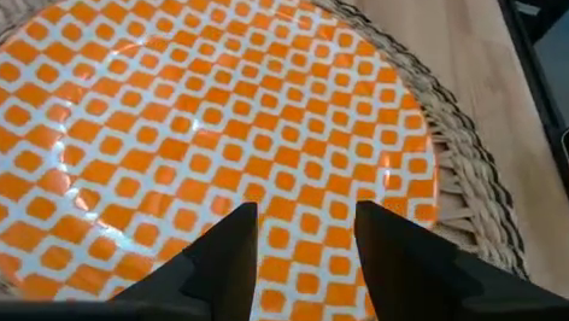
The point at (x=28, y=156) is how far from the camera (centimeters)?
15.8 cm.

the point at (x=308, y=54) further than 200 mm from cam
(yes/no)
Yes.

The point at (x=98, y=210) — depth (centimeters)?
15.9 cm.

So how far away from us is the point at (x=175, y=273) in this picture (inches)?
2.6 in.

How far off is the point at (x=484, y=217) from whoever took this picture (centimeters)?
21.8 cm.

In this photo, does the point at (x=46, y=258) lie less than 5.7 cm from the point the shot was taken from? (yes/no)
No.

